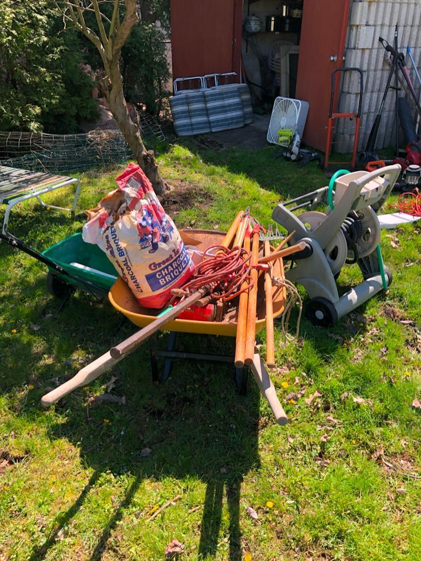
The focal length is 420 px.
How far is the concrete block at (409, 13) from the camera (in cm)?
765.6
